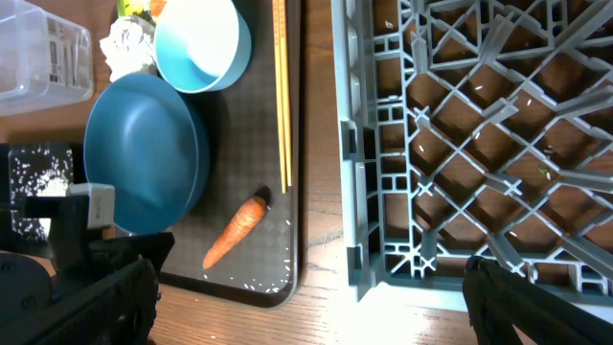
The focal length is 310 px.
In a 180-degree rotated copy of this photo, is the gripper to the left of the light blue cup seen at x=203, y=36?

Yes.

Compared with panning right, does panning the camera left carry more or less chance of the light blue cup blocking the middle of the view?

More.

